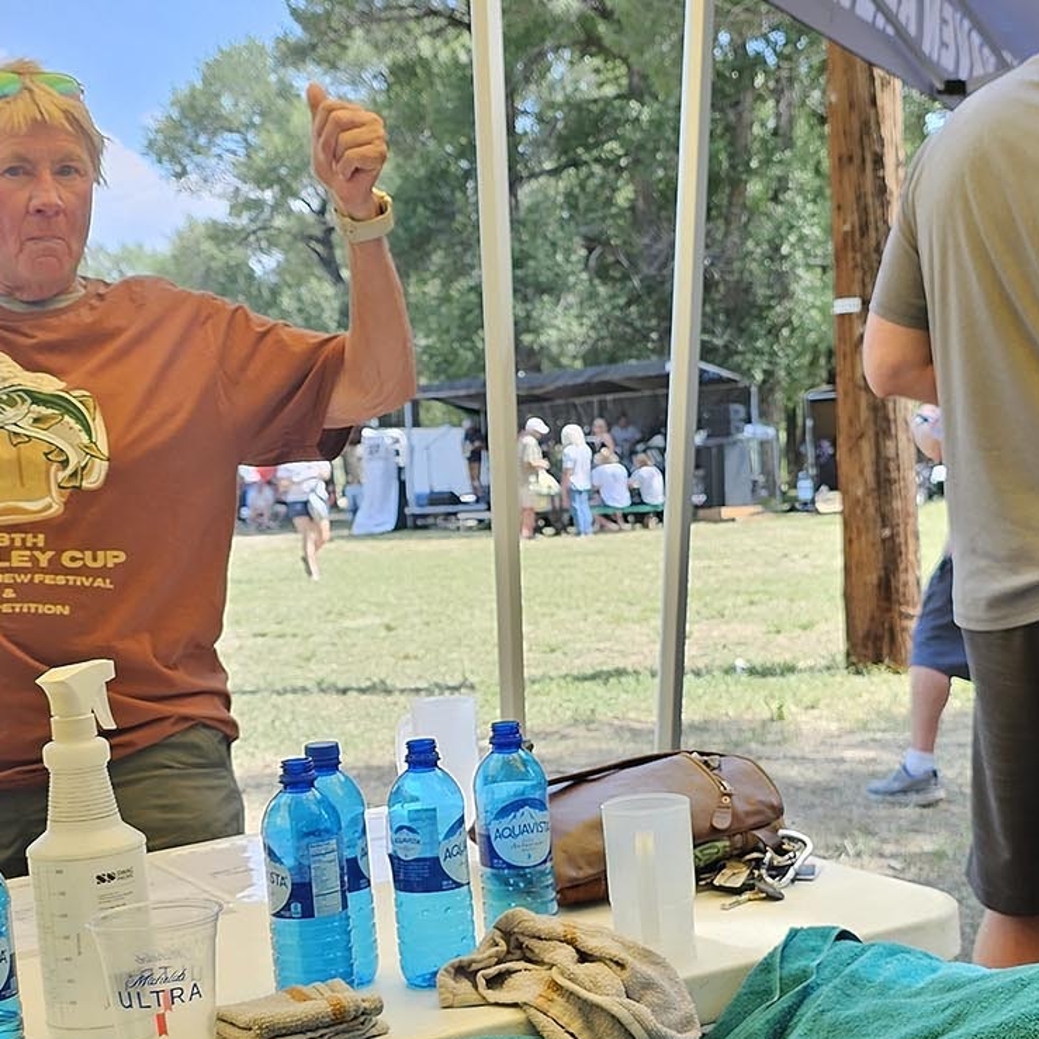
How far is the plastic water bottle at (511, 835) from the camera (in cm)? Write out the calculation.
Endpoints: (505, 720), (521, 909)
Physical size ≈ 19.0 cm
Size in pixels = √((521 - 505)² + (909 - 720)²) = 190 px
Focal length ≈ 1570 px
Distance from the camera = focal length · physical size / size in pixels = 1570 · 19.0 / 190 = 157.0 cm
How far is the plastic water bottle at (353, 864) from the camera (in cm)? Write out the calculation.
Endpoints: (327, 740), (375, 978)
Physical size ≈ 22.7 cm
Size in pixels = √((375 - 327)² + (978 - 740)²) = 243 px
Distance from the camera = focal length · physical size / size in pixels = 1570 · 22.7 / 243 = 146.7 cm
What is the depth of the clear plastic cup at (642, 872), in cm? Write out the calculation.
Endpoints: (664, 792), (676, 971)
Physical size ≈ 17.4 cm
Size in pixels = √((676 - 664)² + (971 - 792)²) = 179 px
Distance from the camera = focal length · physical size / size in pixels = 1570 · 17.4 / 179 = 152.6 cm
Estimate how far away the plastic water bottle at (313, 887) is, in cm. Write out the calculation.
Endpoints: (293, 757), (316, 983)
Physical size ≈ 20.4 cm
Size in pixels = √((316 - 293)² + (983 - 757)²) = 227 px
Distance from the camera = focal length · physical size / size in pixels = 1570 · 20.4 / 227 = 141.1 cm
